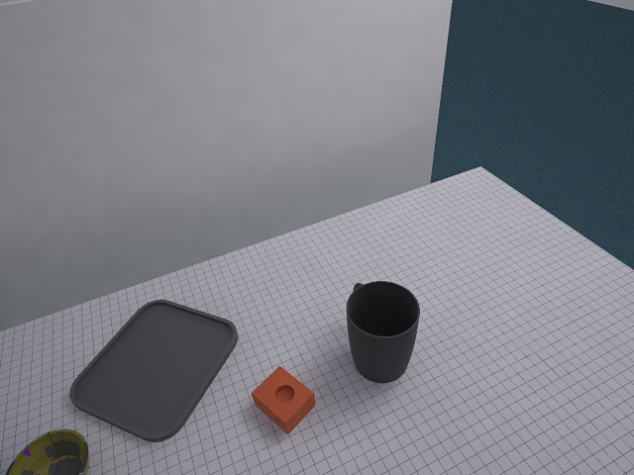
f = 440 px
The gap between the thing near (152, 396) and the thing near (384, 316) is 17.5 cm.
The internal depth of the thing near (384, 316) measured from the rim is 10.5 cm.
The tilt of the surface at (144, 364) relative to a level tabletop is 0 deg.
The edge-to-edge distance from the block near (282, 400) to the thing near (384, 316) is 7.1 cm.
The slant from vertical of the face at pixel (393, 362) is 4 deg.
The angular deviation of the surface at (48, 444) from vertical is 21 deg.
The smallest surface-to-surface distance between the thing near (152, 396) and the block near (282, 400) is 7.4 cm.
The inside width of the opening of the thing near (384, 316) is 8.8 cm.
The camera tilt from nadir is 49 deg.
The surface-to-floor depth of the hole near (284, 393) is 1.0 cm.
